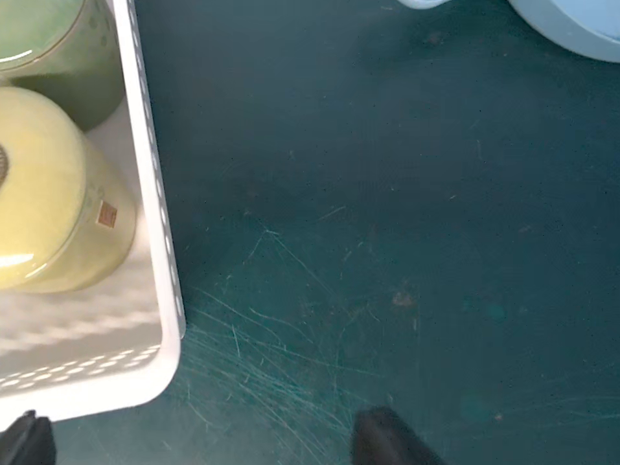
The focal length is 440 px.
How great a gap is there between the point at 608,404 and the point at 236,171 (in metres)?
0.212

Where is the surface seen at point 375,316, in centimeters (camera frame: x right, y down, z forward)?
(3.1, 4.1, 25.4)

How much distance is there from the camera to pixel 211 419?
23.1cm

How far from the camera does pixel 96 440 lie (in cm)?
21.9

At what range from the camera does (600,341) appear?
26.9 cm

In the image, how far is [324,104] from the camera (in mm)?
271

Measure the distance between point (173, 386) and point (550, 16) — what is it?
283 mm

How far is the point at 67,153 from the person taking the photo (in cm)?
15.8

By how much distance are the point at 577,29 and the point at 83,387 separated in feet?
0.988

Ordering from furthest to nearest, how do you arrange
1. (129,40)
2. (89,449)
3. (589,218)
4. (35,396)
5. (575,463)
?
1. (589,218)
2. (575,463)
3. (89,449)
4. (129,40)
5. (35,396)

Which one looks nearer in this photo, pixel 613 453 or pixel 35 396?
pixel 35 396

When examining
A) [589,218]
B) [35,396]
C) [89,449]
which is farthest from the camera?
[589,218]

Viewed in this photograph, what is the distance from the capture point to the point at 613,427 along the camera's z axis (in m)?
0.263

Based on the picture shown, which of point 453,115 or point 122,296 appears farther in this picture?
point 453,115

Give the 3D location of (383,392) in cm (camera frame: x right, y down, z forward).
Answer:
(3.3, 7.6, 24.8)

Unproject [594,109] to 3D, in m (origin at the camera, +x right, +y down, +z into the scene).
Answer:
(0.152, -0.066, 0.294)

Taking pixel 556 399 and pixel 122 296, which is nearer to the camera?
pixel 122 296

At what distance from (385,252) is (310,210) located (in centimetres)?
4.5

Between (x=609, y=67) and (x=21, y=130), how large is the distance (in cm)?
32.2

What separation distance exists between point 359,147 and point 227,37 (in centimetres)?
10.5

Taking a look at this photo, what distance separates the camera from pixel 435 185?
0.272m

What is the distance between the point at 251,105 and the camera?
0.264 m

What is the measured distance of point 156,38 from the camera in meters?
0.262
